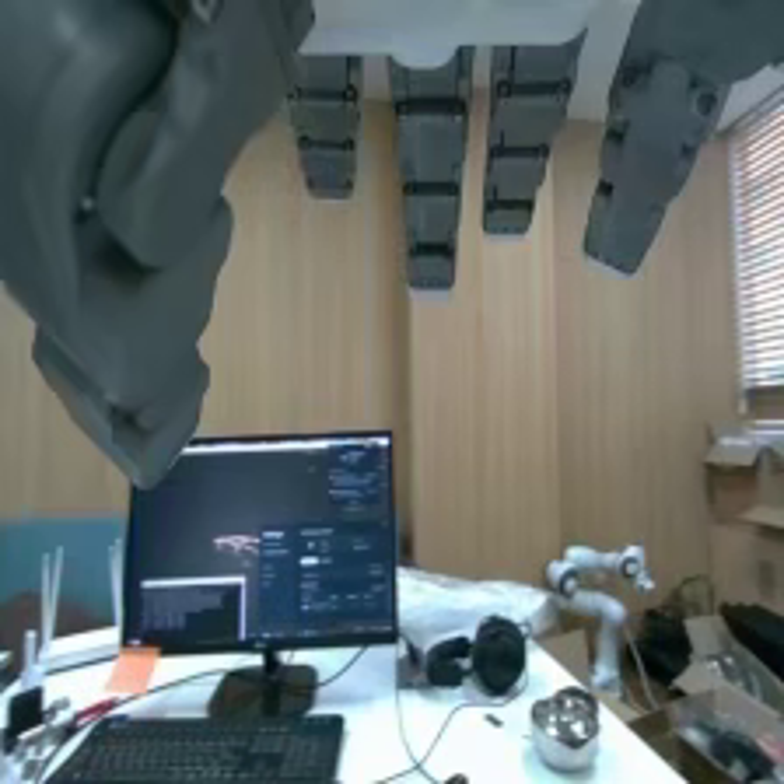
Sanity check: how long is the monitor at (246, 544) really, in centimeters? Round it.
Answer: 55 cm or so.
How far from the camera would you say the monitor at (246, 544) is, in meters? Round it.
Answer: 0.98 m.
